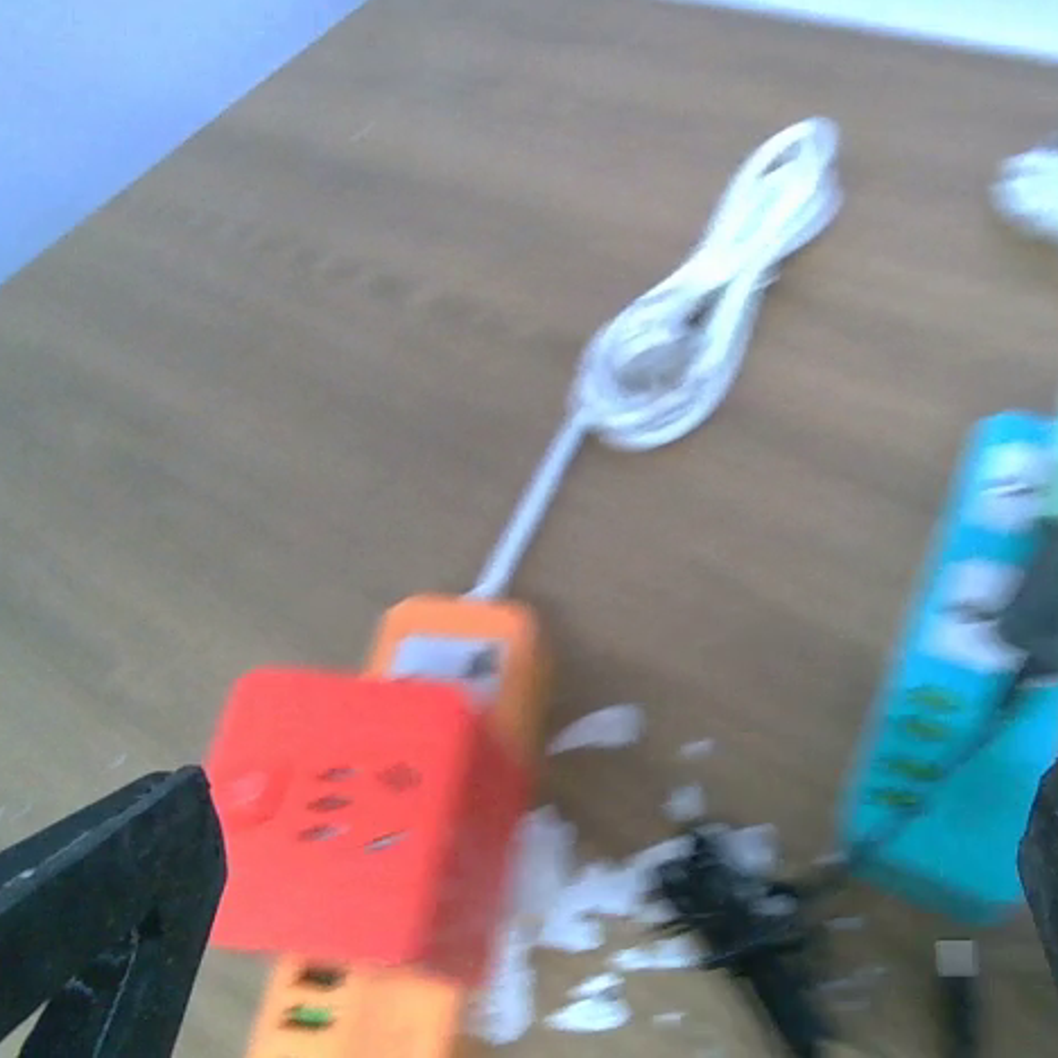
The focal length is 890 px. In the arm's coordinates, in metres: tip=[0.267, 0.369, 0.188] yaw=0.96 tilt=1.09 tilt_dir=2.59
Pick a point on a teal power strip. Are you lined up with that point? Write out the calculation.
Teal power strip: at (950, 864)
Where the gripper would land if lowered vertically: (709, 1021)
Offset right in the picture ≈ 0.065 m
Offset up in the picture ≈ 0.031 m
Picture right, in the arm's axes = (cos(yaw), sin(yaw)) = (cos(0.96), sin(0.96)) = (0.574, 0.819)
Picture up, in the arm's axes = (-sin(yaw), cos(yaw)) = (-0.819, 0.574)
Move = offset right · picture right + offset up · picture up = 0.065 · (0.574, 0.819) + 0.031 · (-0.819, 0.574) = (0.012, 0.071) m
Goal = tip + move = (0.267, 0.369) + (0.012, 0.071) = (0.279, 0.440) m
Length of the move = √(0.012² + 0.071²) = 0.072 m
Lined up (within 0.02 m)? 0.072 ≥ 0.02, so no
